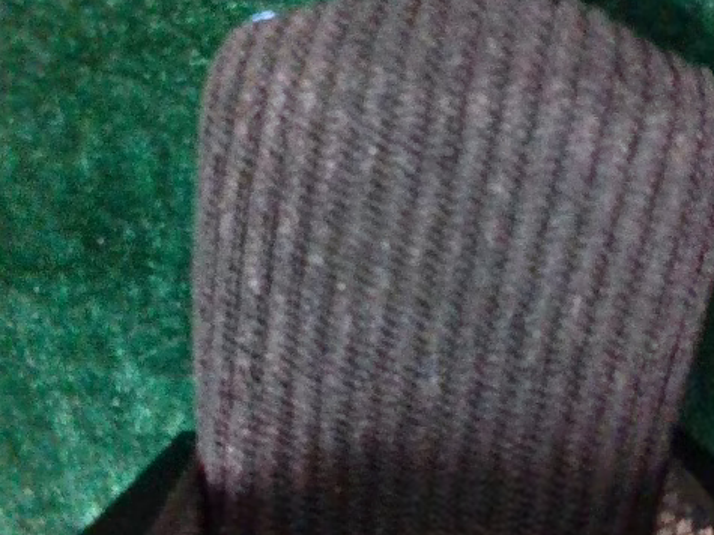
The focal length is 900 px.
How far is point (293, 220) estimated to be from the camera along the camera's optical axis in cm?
9.2

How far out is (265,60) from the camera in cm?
9.2

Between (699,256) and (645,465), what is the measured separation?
0.023m

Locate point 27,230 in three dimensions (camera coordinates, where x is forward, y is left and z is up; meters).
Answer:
(0.133, 0.047, 0.005)

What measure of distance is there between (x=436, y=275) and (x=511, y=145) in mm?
15

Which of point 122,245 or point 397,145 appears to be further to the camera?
point 122,245

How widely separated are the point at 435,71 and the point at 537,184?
0.050ft

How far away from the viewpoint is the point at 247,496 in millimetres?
96

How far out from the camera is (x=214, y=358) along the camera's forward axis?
0.097 meters

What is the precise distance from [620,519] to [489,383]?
1.9cm

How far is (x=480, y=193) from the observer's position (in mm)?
91

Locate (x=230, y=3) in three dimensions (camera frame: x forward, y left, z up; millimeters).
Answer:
(117, 16, 34)

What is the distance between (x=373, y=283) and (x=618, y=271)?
0.025 m

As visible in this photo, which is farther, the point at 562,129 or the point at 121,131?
the point at 121,131

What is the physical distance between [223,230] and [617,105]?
0.138 feet

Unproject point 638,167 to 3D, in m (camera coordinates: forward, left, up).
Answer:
(0.090, -0.028, 0.010)

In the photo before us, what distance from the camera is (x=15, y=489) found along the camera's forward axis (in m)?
0.148

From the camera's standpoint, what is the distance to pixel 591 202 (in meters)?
0.091

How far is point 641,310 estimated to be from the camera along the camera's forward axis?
9.3 centimetres

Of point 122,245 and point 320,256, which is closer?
point 320,256

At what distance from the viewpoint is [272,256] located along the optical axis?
9.3 cm
